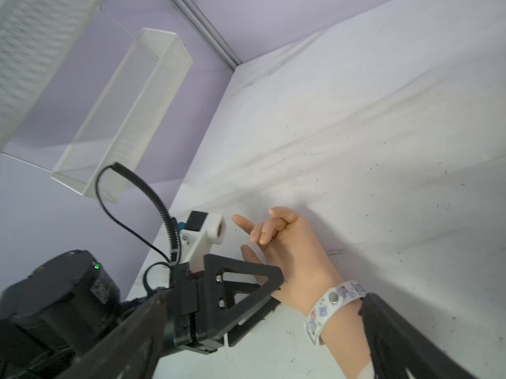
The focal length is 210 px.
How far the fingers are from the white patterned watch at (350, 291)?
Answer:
Estimated at 0.127 m.
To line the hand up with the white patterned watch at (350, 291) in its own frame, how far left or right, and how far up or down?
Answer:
Move 0.078 m to the right and 0.074 m down.
